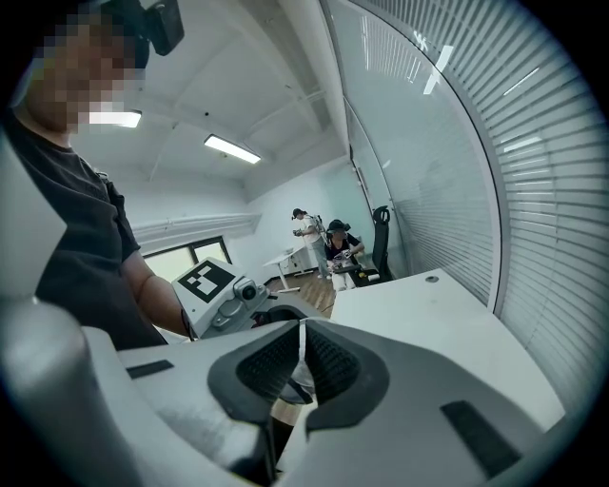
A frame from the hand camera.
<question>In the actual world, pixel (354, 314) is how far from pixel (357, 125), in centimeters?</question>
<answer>169 cm.</answer>
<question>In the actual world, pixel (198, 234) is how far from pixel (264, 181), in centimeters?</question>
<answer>208 cm.</answer>
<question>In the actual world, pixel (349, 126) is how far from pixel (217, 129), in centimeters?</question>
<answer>200 cm.</answer>
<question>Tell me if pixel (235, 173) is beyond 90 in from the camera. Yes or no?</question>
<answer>Yes.</answer>
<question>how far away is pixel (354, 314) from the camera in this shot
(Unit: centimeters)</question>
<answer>59 cm.</answer>
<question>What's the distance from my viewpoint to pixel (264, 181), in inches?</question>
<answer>139 in.</answer>
